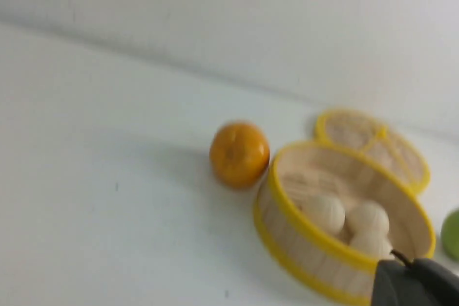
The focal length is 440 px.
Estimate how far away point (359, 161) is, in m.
0.644
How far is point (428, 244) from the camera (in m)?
0.542
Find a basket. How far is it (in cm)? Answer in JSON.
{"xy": [346, 127], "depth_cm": 79.4}
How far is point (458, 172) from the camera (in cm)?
90.8
